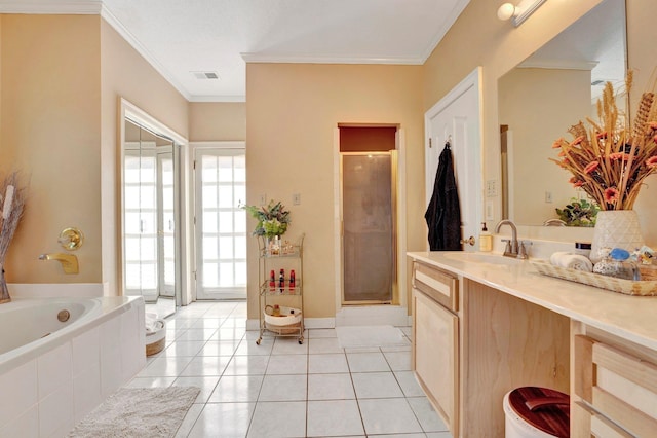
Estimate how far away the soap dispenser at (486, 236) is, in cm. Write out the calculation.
Endpoints: (486, 222), (486, 252)
Real size ≈ 18.4 cm
Apparent size = 252 − 222 = 30 px
Focal length ≈ 310 px
Depth = focal length × real size ÷ apparent size = 310 × 18.4 ÷ 30 = 190.1 cm
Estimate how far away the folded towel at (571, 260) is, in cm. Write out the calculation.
Endpoints: (550, 257), (592, 264)
Real size ≈ 15.4 cm
Apparent size = √((592 − 550)² + (264 − 257)²) = 43 px
Depth = focal length × real size ÷ apparent size = 310 × 15.4 ÷ 43 = 111.0 cm
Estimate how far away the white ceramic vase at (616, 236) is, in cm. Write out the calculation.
Endpoints: (591, 242), (643, 242)
Real size ≈ 17.4 cm
Apparent size = 643 − 591 = 52 px
Depth = focal length × real size ÷ apparent size = 310 × 17.4 ÷ 52 = 103.7 cm
